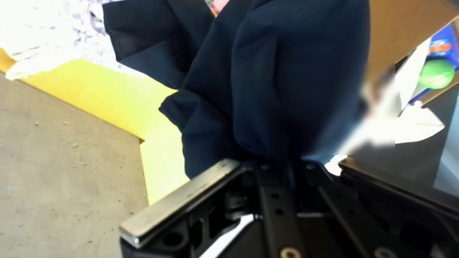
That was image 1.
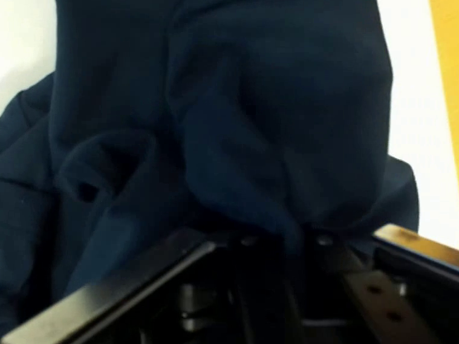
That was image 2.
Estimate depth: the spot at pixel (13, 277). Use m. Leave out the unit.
0.139
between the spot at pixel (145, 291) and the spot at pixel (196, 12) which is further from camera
spot at pixel (196, 12)
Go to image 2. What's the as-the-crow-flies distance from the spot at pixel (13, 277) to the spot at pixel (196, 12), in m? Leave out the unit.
0.106
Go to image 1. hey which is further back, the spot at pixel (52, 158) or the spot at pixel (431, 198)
spot at pixel (52, 158)
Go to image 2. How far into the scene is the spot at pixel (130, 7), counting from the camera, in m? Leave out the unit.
0.148
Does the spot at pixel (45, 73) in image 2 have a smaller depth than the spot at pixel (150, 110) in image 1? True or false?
true
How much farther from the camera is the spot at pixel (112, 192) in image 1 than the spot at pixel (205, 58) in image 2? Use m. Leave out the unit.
0.518
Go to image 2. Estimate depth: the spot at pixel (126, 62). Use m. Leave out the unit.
0.153
